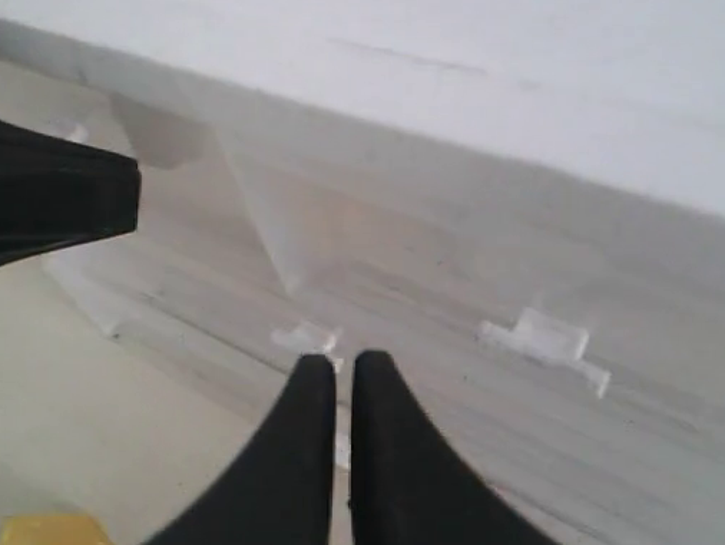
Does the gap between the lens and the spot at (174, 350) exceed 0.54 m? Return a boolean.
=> false
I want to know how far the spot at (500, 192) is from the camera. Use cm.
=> 13.0 cm
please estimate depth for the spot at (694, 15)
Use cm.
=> 13.7 cm
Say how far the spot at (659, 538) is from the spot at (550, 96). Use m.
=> 0.163 m
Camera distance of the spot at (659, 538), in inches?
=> 9.1 in
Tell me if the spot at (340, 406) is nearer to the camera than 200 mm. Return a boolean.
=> true
